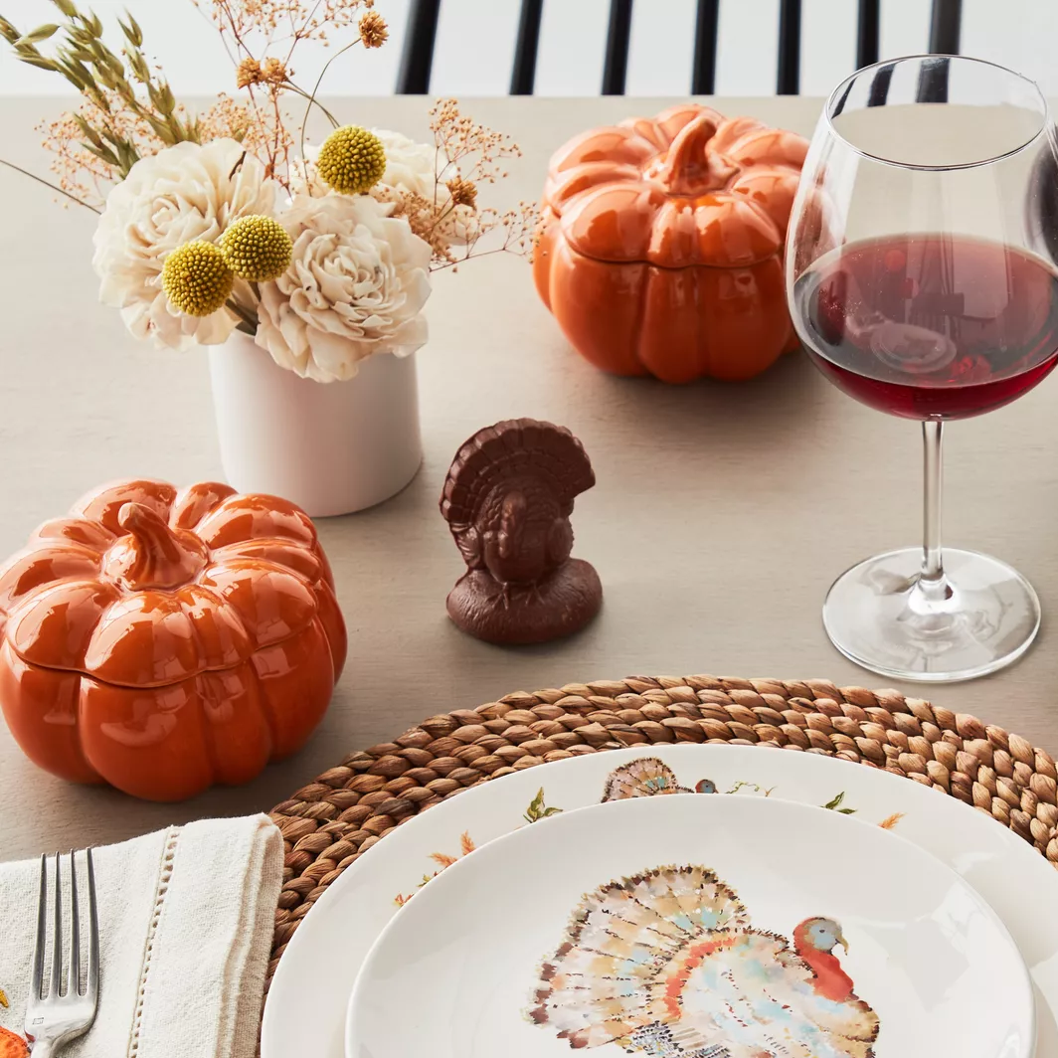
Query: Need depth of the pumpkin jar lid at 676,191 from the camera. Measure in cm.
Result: It's about 113.6 cm away.
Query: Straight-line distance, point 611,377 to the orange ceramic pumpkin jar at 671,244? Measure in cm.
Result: Best guess: 9.1 cm.
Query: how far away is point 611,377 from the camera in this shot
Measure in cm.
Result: The depth is 119.2 cm.
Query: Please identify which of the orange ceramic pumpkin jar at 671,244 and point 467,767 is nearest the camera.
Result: point 467,767
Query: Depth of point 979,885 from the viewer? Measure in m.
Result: Close to 0.890 m.
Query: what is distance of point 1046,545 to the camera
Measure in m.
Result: I'd say 1.085 m.
